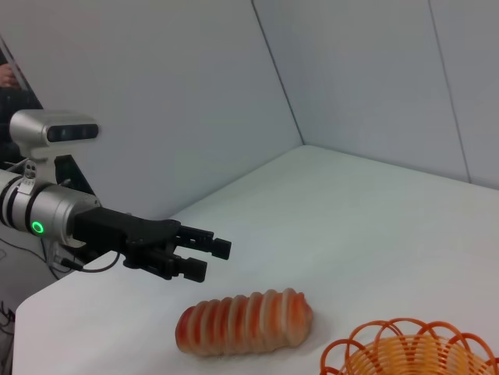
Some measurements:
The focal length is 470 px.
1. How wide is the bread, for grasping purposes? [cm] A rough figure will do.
Probably around 6 cm.
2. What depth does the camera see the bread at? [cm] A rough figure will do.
It's about 49 cm away.
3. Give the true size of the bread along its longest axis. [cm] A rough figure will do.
It comes to about 15 cm.
